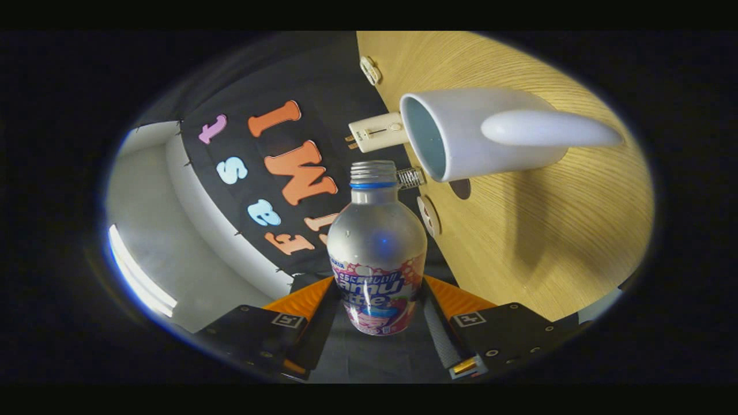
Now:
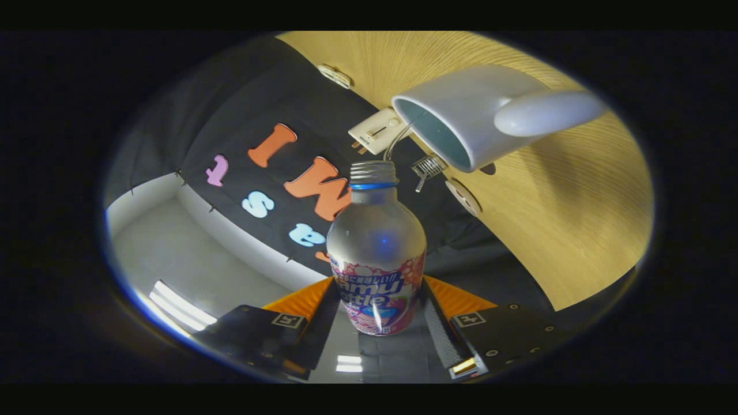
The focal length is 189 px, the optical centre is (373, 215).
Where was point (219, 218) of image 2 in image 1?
[190, 174]
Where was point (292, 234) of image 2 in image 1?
[250, 208]
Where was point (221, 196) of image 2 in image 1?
[202, 154]
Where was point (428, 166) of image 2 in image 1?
[408, 177]
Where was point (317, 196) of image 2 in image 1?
[290, 177]
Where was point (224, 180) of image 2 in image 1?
[213, 139]
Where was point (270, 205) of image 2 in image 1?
[242, 174]
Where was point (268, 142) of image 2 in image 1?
[273, 114]
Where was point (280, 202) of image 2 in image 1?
[253, 173]
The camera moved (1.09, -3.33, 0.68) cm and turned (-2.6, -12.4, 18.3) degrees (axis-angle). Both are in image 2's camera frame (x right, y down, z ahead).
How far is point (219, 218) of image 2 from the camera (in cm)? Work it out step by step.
Match in image 1: (190, 174)
Lens distortion: too large to triangulate
Depth ≈ 115.0 cm
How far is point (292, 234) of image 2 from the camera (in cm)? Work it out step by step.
Match in image 1: (250, 208)
Lens distortion: too large to triangulate
Depth ≈ 116.1 cm
